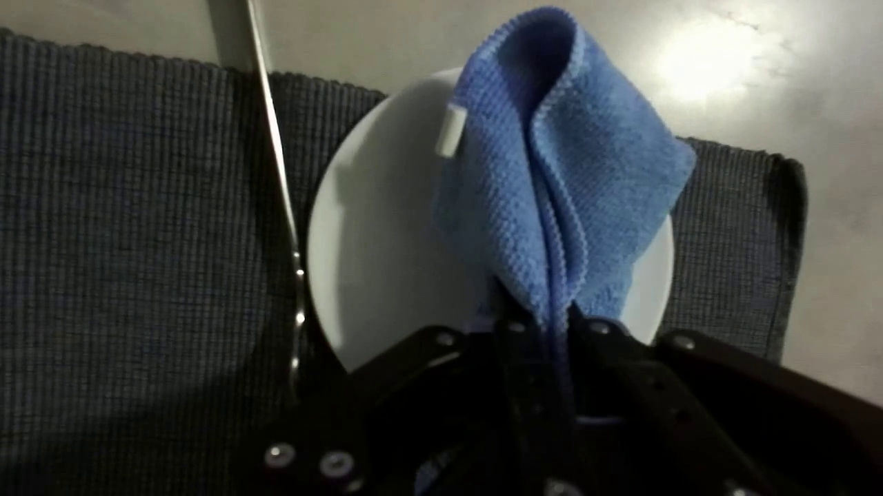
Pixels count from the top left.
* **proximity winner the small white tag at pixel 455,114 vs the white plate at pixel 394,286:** the small white tag
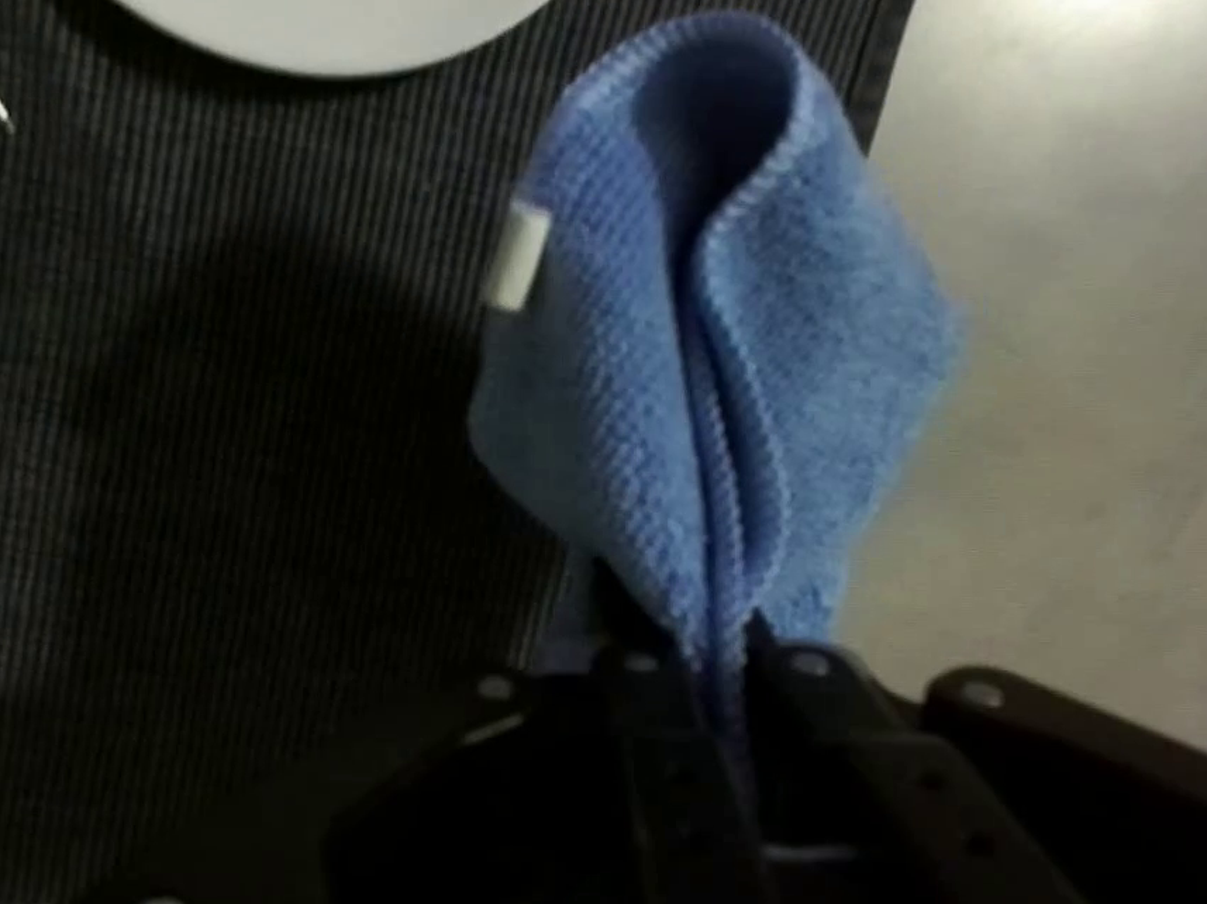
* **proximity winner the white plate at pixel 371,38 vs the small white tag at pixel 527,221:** the small white tag
